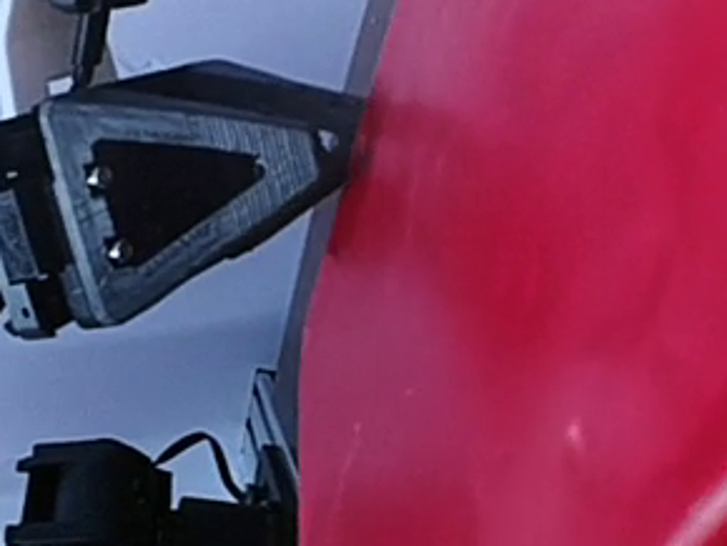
### ok so the spot at pixel (x=244, y=199) and the spot at pixel (x=547, y=399), which one is further away from the camera in this shot
the spot at pixel (x=244, y=199)

### What distance separates the spot at pixel (x=214, y=366) from the camera?
about 68.8cm

### Range to the spot at pixel (x=723, y=209)?
about 6.1cm

### Please determine how far apart the spot at pixel (x=214, y=366) and the spot at pixel (x=580, y=246) are.
about 62.6cm

### How far do you reckon the spot at pixel (x=547, y=399) is from the spot at pixel (x=723, y=209)?
about 3.0cm

